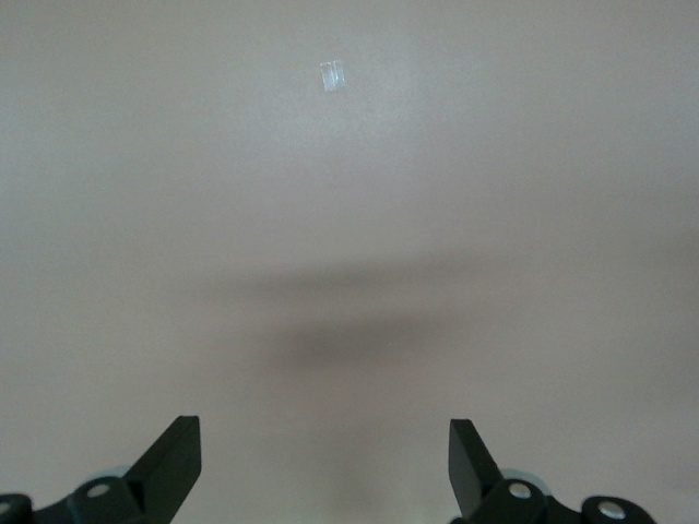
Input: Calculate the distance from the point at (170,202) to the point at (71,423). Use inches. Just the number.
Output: 13.6
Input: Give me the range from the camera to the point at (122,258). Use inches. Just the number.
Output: 20.9
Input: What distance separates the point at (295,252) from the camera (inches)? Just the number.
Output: 20.7
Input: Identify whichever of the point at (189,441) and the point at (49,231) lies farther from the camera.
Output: point at (49,231)
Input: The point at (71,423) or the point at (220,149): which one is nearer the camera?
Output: point at (220,149)
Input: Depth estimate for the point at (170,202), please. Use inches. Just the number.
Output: 20.3
